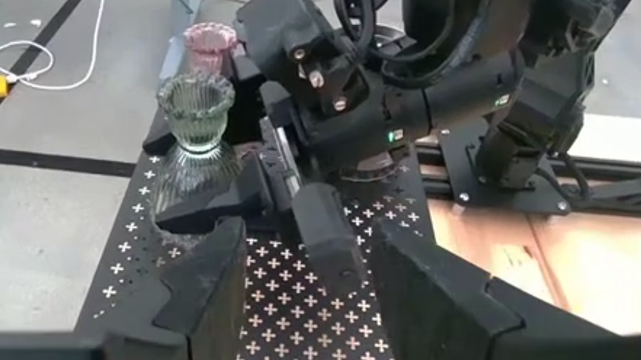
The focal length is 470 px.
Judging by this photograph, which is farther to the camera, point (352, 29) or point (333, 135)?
point (333, 135)

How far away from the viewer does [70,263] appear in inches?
50.63

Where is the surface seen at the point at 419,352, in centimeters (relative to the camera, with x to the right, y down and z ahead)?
(1.7, 2.9, 8.4)

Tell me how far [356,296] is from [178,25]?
225.3cm

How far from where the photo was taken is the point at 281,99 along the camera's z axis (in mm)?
248

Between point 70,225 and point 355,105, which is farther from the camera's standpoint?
point 70,225

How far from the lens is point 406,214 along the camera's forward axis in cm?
33.9

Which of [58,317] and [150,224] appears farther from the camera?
[58,317]

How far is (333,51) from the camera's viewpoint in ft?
0.662

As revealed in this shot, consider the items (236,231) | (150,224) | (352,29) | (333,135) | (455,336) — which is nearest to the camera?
(455,336)

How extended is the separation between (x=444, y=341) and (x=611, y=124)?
0.723 m

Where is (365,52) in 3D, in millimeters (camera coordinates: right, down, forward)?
(20, -58, 214)

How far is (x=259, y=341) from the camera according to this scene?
0.855ft

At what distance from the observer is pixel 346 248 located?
0.196 meters

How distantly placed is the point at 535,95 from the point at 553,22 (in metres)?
0.192

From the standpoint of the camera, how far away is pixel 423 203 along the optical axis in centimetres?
34.7

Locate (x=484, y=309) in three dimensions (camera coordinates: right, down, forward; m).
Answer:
(0.022, 0.018, 0.068)

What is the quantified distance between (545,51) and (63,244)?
1.396 metres

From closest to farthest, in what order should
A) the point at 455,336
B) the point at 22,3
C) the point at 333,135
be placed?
the point at 455,336 → the point at 333,135 → the point at 22,3

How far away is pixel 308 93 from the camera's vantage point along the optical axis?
0.741ft

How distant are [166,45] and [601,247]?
2.004m

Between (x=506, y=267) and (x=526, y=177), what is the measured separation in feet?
0.337

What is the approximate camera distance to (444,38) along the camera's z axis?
217 millimetres
